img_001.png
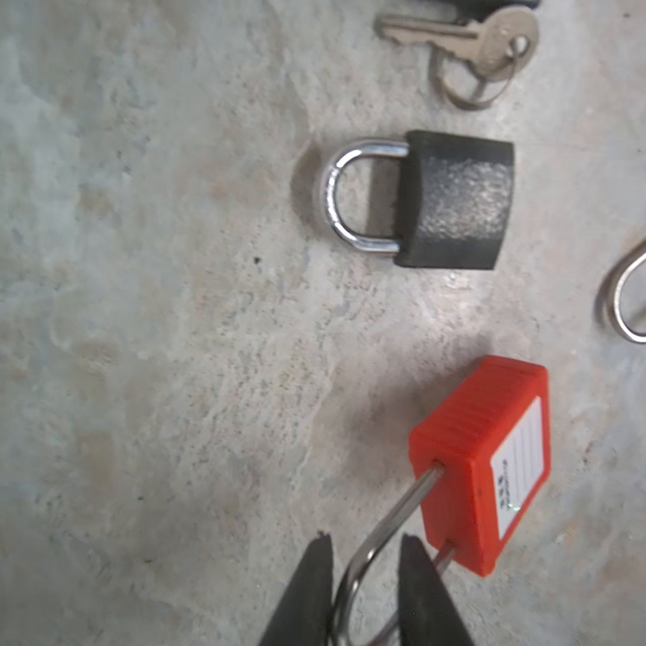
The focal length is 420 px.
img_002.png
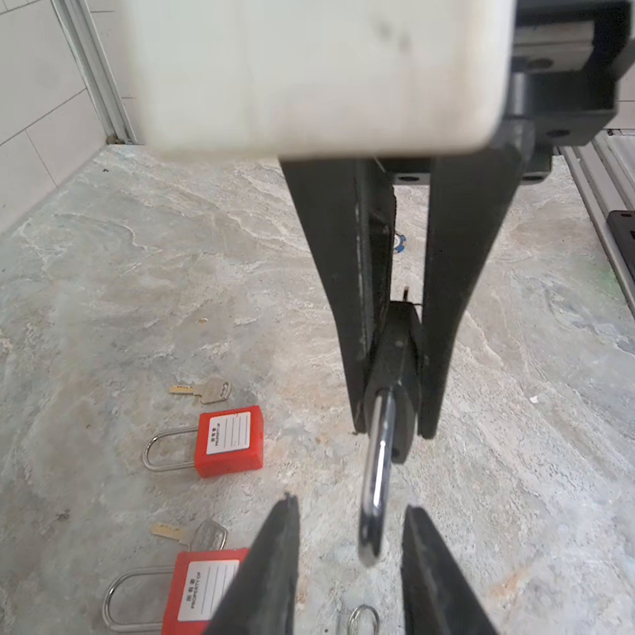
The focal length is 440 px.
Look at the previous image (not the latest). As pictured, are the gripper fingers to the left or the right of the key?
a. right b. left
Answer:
b.
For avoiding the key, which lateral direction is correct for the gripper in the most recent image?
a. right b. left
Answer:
a.
